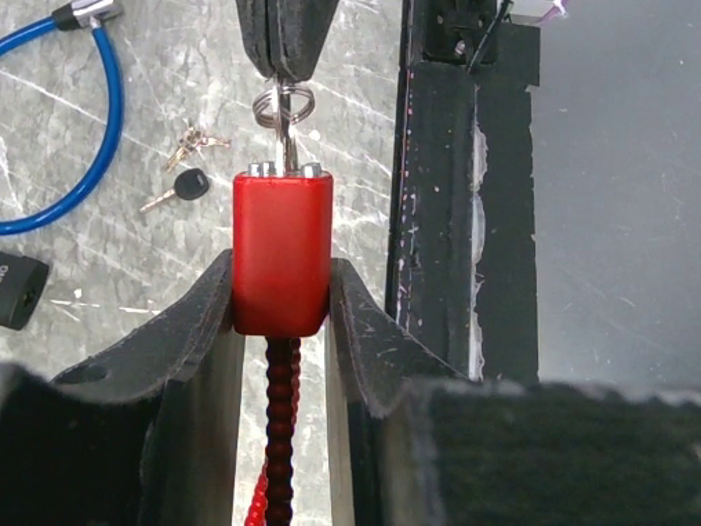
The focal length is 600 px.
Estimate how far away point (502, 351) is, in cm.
48.2
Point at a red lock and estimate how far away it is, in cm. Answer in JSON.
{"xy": [282, 205], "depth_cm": 11.0}
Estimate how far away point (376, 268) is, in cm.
50.7
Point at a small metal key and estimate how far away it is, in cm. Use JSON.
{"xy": [193, 184], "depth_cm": 52.3}
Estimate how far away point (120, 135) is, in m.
0.541
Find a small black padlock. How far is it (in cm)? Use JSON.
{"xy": [6, 285], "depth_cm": 46.8}
